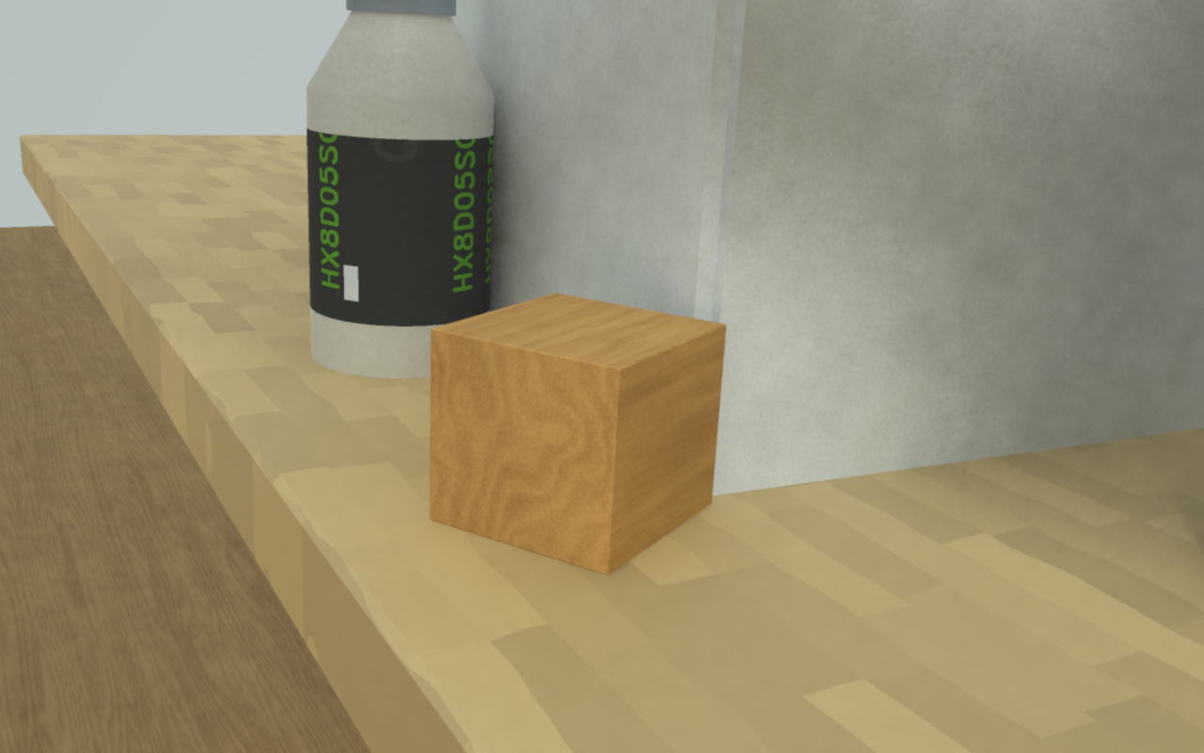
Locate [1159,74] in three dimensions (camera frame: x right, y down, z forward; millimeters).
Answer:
(132, -72, 282)

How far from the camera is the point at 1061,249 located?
0.284 metres

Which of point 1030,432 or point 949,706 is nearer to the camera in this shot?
point 949,706

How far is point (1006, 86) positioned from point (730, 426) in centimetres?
9.8

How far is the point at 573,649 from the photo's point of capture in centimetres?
19.2

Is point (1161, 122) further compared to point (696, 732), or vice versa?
point (1161, 122)

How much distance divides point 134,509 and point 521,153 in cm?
177.3

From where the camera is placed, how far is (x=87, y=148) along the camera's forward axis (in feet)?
2.660

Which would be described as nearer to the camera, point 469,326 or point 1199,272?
point 469,326

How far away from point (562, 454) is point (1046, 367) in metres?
0.140

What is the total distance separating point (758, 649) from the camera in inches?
7.70

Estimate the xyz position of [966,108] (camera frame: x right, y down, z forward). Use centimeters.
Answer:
(8.0, -5.9, 26.0)

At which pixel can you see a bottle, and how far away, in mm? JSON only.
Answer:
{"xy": [397, 187], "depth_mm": 317}

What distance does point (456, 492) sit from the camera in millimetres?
234

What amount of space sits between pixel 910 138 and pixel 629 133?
0.062 m

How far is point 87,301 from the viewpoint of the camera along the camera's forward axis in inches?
127.06

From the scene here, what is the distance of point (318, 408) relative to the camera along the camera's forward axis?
0.304m

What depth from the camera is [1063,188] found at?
279 mm
